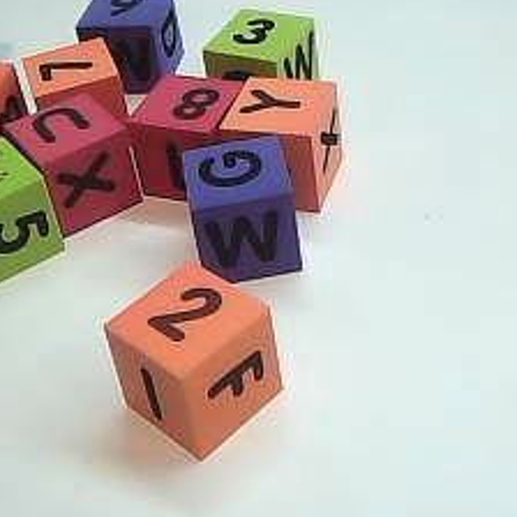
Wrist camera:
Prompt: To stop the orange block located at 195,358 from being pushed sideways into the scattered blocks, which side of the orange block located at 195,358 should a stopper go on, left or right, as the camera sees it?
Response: left

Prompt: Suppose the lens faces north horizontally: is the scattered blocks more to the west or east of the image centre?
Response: west

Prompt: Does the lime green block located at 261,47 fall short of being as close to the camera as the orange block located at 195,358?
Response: yes

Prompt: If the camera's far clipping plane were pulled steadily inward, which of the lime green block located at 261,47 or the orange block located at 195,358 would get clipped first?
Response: the lime green block

